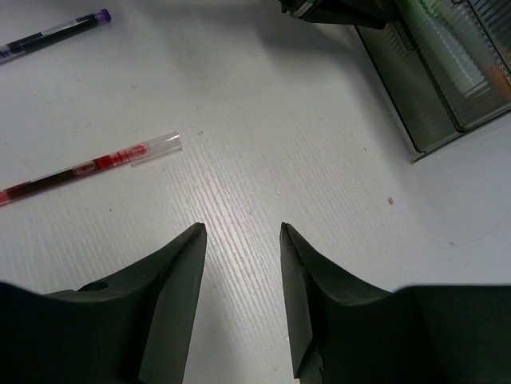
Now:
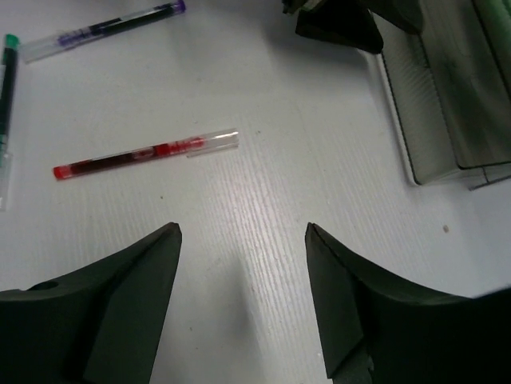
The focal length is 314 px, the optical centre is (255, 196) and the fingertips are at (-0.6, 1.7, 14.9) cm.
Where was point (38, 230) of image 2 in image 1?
out of view
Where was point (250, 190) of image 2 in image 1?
[200, 190]
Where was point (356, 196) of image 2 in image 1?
[304, 182]
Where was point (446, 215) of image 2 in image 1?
[390, 188]
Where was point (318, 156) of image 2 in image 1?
[263, 148]
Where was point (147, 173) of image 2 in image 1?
[91, 188]
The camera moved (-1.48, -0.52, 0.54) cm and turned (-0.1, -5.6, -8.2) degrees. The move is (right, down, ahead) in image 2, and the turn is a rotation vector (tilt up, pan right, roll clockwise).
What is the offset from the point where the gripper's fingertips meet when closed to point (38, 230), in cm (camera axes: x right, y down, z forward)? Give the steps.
Same point in image 1: out of view, so can't triangulate
Depth ≈ 22.3 cm
Right of the camera ≈ -15.7 cm
Down from the camera ≈ 2.4 cm
From the fingertips = (right, down, depth) - fingertips = (-15.7, 2.4, 22.3) - (-0.6, 1.7, 14.9) = (-15.1, 0.7, 7.4) cm
Would the fingertips close on that exact spot? no
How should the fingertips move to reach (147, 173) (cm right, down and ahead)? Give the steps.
Same point in image 1: (91, 188)
Lens distortion: small
Without the rotation = (91, 188) rotated by (0.1, 5.6, 8.2) degrees = (131, 168)
Parallax in x = 131 - 147 = -16 px
Pixels from centre = 131 - 255 = -124 px
Depth = (focal length × move right - pixels from centre × move ahead) / parallax = (314 × (-1.48) - (-124) × 0.54) / (-16) = (-464.72 - (-66.96)) / (-16) = -397.76 / (-16) = 24.9 cm
Right of the camera ≈ -8.7 cm
Down from the camera ≈ -1.9 cm
From the fingertips = (right, down, depth) - fingertips = (-8.7, -1.9, 24.9) - (-0.6, 1.7, 14.9) = (-8.1, -3.6, 10.0) cm
Would the fingertips close on that exact spot? no
